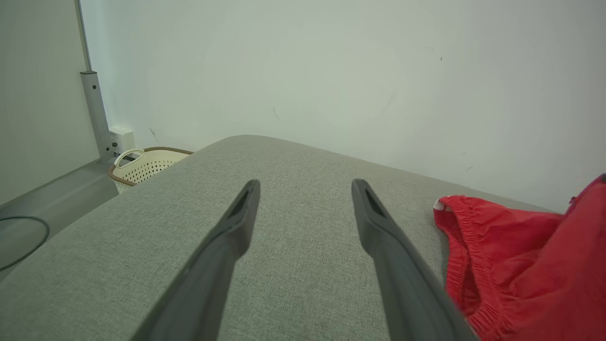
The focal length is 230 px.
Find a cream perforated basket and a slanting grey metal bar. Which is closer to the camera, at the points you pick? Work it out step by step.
Cream perforated basket: pixel (158, 157), depth ≈ 78.6 cm
Slanting grey metal bar: pixel (89, 75), depth ≈ 66.9 cm
Depths: 66.9 < 78.6
Answer: slanting grey metal bar
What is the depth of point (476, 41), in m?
0.487
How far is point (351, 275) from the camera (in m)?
0.220
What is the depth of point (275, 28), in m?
0.579
